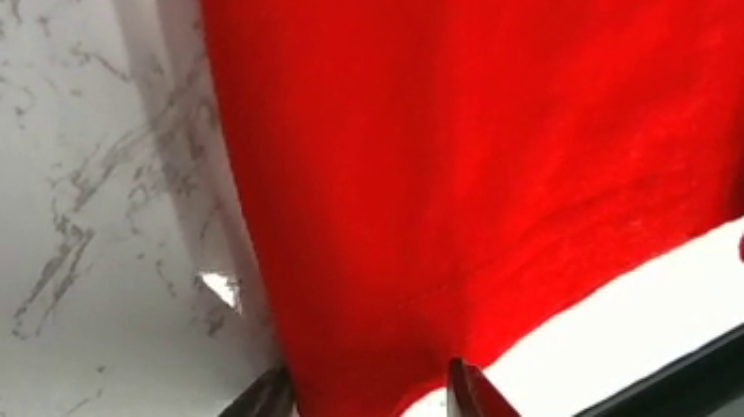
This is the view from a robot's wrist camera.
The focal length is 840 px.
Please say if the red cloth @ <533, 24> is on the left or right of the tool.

right

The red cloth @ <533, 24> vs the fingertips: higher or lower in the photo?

higher

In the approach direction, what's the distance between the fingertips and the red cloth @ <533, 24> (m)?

~0.033 metres

